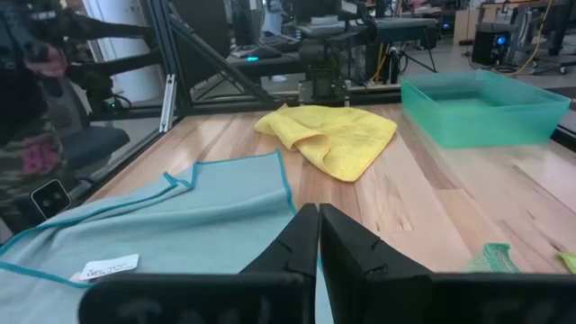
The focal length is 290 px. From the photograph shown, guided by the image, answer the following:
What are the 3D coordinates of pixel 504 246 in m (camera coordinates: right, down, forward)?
(0.200, 0.075, 0.268)

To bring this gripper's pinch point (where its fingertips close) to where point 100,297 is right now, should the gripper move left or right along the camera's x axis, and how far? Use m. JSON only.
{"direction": "left", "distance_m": 0.034}

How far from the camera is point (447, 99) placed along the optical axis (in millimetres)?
681

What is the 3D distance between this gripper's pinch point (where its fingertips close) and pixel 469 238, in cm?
26.2

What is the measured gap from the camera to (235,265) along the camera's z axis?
0.29 m

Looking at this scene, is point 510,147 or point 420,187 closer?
point 420,187

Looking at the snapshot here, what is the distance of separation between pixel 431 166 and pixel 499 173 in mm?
85

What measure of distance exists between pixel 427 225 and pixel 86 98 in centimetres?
84.0

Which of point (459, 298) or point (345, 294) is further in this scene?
point (345, 294)

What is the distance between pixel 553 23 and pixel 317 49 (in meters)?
4.58

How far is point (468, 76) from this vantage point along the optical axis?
66.0 cm

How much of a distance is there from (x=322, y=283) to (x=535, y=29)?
4.92 meters

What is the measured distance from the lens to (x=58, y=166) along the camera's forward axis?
39.5 cm

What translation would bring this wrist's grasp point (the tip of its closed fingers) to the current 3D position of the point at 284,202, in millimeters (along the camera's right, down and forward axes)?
(-15, 29, 258)

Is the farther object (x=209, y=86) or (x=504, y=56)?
(x=504, y=56)

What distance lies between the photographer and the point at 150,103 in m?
0.81

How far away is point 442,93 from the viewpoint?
680 millimetres

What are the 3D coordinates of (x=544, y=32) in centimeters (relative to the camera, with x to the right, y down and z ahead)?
(320.3, -164.9, 362.3)

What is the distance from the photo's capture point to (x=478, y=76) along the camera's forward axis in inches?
25.72

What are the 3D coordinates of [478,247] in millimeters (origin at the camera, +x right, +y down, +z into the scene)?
(187, 81, 286)

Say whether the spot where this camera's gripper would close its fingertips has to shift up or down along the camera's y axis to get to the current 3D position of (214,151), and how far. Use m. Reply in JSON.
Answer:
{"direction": "up", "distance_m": 0.043}

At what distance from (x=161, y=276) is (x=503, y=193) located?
426 millimetres

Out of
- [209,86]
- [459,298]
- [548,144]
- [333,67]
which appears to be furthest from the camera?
[209,86]

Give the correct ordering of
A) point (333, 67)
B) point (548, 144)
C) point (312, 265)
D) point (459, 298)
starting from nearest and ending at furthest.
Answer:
point (459, 298) < point (312, 265) < point (548, 144) < point (333, 67)

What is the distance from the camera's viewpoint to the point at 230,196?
0.41 m

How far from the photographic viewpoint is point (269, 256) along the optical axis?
66 millimetres

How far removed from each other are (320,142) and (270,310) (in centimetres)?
47.1
